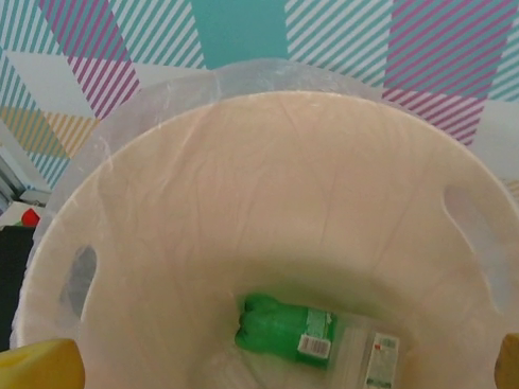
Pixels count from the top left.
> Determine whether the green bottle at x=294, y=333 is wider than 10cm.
nope
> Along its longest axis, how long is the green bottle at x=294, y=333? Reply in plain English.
At full length, the green bottle at x=294, y=333 measures close to 10.1cm.
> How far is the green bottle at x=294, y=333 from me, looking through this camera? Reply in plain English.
Relative to the camera, the green bottle at x=294, y=333 sits at a depth of 43.0cm.
